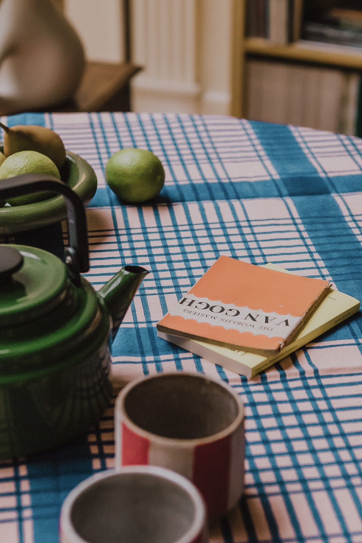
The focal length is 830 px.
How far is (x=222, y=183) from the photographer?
1192 millimetres

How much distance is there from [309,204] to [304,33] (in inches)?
61.9

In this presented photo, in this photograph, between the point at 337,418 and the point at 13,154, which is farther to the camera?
the point at 13,154

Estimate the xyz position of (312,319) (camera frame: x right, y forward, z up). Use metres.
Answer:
(0.14, 0.86, -0.05)

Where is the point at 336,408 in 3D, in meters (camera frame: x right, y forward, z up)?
(0.14, 0.74, -0.12)

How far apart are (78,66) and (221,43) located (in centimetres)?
110

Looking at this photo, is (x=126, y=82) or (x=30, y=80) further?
(x=126, y=82)

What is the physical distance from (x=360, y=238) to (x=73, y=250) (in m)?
0.47

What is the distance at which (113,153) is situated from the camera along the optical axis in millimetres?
1266

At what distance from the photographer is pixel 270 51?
256 centimetres

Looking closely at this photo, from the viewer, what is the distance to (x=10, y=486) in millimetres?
648

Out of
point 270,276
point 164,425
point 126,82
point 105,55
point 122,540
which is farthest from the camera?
point 105,55

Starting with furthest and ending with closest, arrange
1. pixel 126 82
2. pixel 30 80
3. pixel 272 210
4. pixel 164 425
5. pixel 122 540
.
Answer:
pixel 126 82
pixel 30 80
pixel 272 210
pixel 164 425
pixel 122 540

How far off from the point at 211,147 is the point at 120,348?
22.7 inches

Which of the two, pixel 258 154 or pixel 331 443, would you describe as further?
pixel 258 154

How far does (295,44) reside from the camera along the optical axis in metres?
2.54

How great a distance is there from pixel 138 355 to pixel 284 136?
2.18 feet

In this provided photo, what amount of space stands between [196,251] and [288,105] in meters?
1.77

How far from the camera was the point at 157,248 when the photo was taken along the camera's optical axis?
1.01m

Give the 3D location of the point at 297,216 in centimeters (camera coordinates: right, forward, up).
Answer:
(16, 110, 7)

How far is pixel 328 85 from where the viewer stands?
2576mm

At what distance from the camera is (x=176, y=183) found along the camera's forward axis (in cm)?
119

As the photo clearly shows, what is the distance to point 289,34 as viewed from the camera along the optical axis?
2.52 metres
